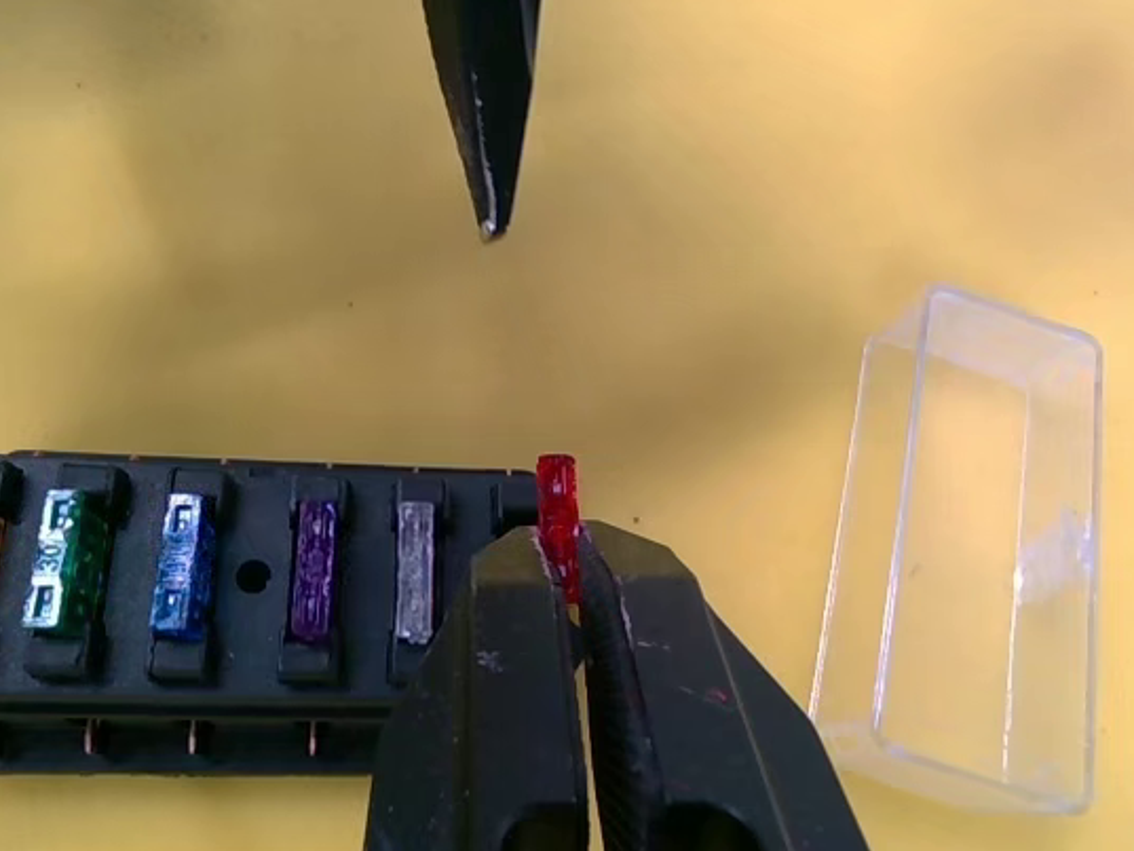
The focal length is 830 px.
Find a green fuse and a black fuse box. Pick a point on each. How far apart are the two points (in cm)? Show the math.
Green fuse: at (66, 590), depth: about 10.9 cm
Black fuse box: at (248, 700), depth: about 11.3 cm
Offset across the image: about 2.8 cm
Depth offset = 11.3 - 10.9 = 0.4 cm
Total distance = sqrt(offset across the image^2 + depth offset^2) = sqrt(2.8^2 + 0.4^2) = 2.8 cm
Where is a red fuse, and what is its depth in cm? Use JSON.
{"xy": [558, 495], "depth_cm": 10.7}
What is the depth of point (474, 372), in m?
0.16
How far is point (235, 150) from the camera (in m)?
0.17
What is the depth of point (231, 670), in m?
0.11
